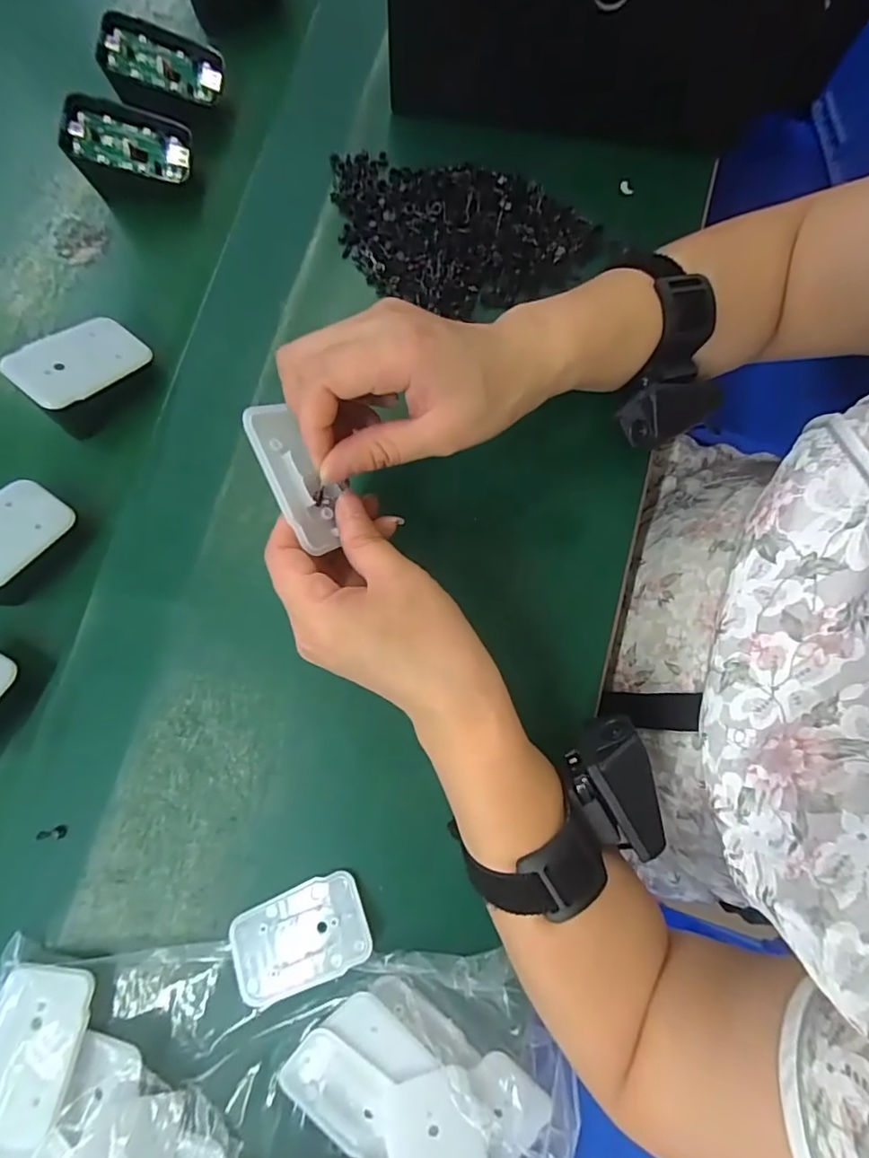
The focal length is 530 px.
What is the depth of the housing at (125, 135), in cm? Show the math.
Endpoints: (60, 124), (192, 155)
Real size: about 8.5 cm
Size in pixels = sqrt((192 - 60)^2 + (155 - 124)^2) = 136 px
Distance from the camera = focal length * real size / size in pixels = 530 * 8.5 / 136 = 33.1 cm
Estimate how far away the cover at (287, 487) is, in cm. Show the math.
Endpoints: (262, 405), (335, 551)
Real size: about 7.3 cm
Size in pixels = sqrt((335 - 262)^2 + (551 - 405)^2) = 163 px
Distance from the camera = focal length * real size / size in pixels = 530 * 7.3 / 163 = 23.7 cm
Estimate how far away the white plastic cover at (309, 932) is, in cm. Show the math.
Endpoints: (234, 969), (365, 913)
Real size: about 7.5 cm
Size in pixels = sqrt((365 - 234)^2 + (969 - 913)^2) = 142 px
Distance from the camera = focal length * real size / size in pixels = 530 * 7.5 / 142 = 28.0 cm
